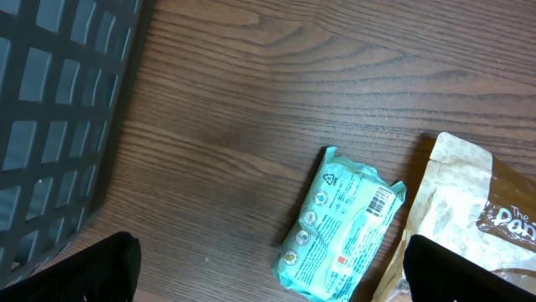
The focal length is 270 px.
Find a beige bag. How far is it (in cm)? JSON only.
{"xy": [473, 208], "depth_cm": 19.7}
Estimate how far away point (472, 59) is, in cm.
23.3
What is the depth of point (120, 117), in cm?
24.5
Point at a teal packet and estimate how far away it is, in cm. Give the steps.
Location: (353, 202)
Edges: (300, 212), (377, 250)
Apparent size = √((377 - 300)² + (250 - 212)²) = 86 px
Real size ≈ 7.2 cm
Distance from the camera = focal length × real size / apparent size = 270 × 7.2 / 86 = 22.6 cm
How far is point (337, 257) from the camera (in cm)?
23.0
